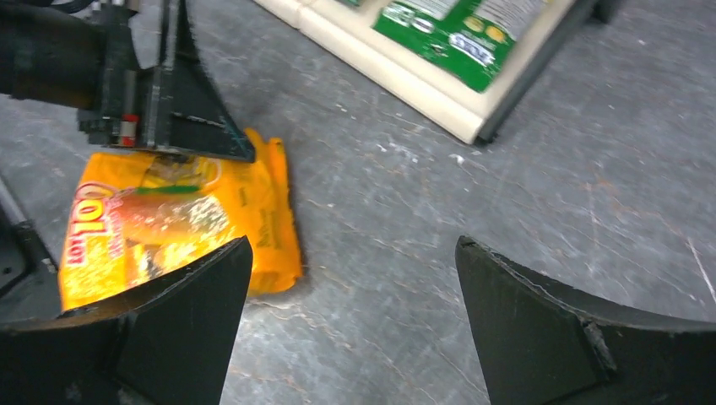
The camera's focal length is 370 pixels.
From point (400, 191), how far is point (85, 387) in cm? No need to be exact.
29 cm

How far away does point (506, 383) sit from the point where this was shot in cm? No need to be exact.
10 cm

Point (293, 175) is how far from the camera in cm? No need to be exact.
34 cm

